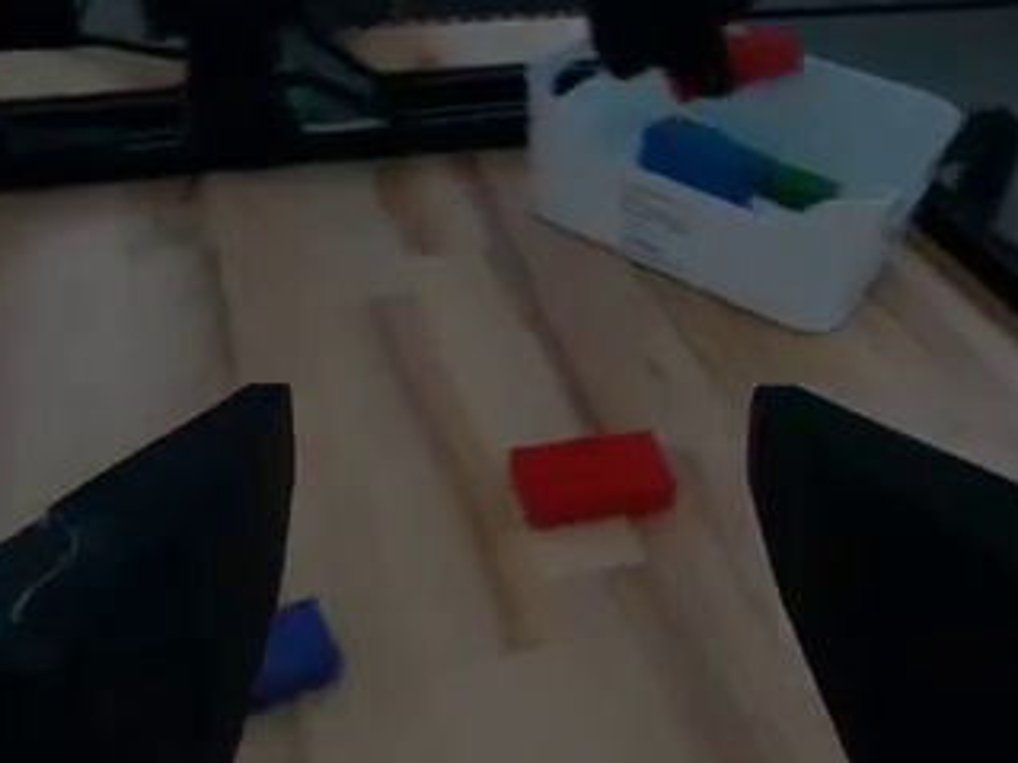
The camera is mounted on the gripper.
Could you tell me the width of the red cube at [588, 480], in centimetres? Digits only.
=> 3.0
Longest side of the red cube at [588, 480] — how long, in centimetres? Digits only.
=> 6.1
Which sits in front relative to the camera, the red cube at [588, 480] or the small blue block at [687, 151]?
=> red cube
